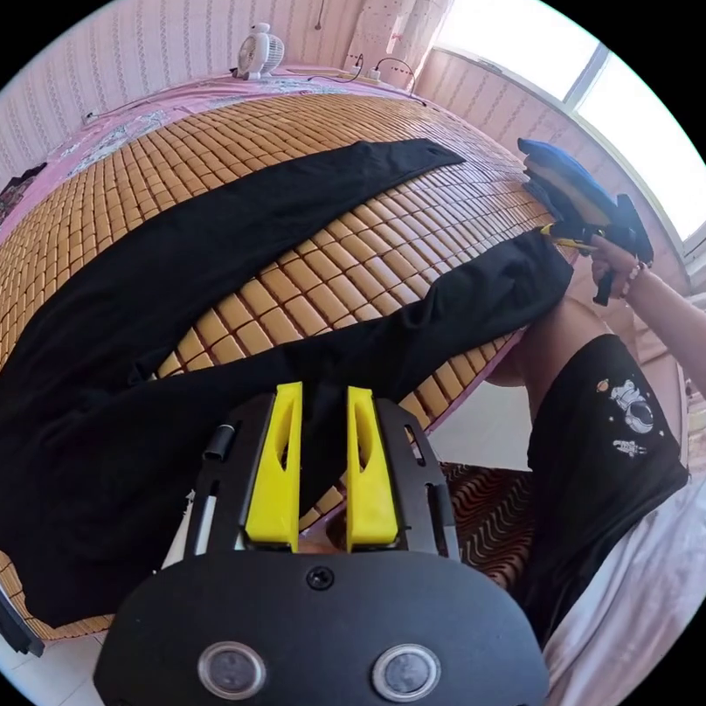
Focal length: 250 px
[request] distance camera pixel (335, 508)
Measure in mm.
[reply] Around 165 mm.
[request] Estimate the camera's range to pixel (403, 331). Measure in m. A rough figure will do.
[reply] Around 0.21 m.
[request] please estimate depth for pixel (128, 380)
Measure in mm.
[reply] Around 149 mm.
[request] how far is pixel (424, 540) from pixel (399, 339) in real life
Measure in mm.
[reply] Around 166 mm.
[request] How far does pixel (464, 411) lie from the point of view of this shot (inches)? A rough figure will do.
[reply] Around 38 in.
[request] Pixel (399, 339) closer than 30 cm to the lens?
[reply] Yes.
